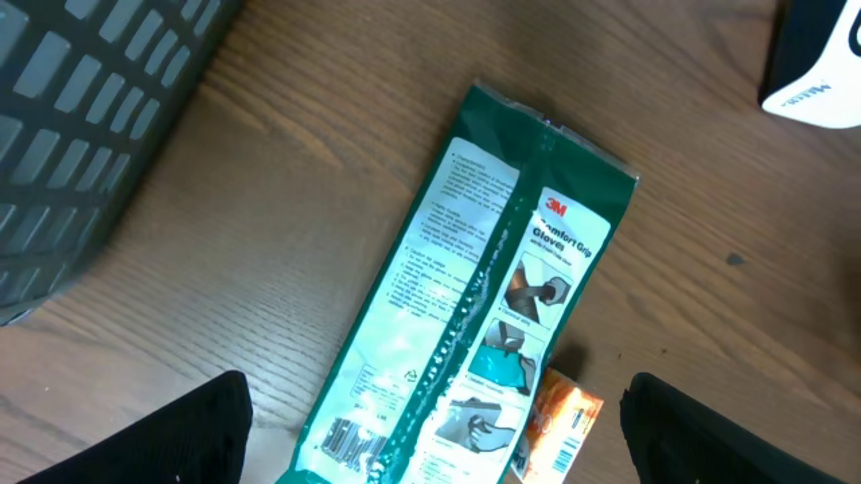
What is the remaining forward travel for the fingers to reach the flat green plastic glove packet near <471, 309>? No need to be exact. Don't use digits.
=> six inches
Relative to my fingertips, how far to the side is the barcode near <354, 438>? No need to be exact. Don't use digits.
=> left two inches
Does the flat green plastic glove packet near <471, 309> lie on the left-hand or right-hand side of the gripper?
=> right
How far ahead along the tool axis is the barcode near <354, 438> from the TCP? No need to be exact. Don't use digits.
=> five inches
